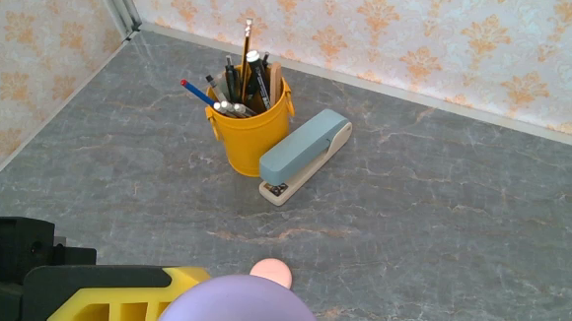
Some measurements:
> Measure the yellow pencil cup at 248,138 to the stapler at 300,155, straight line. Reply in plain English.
The distance of the yellow pencil cup at 248,138 from the stapler at 300,155 is about 6.6 cm.
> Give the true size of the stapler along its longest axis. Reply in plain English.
The longest side of the stapler is approximately 14.5 cm.
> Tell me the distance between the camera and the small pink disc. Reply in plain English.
From the lens, the small pink disc is about 44.0 cm away.
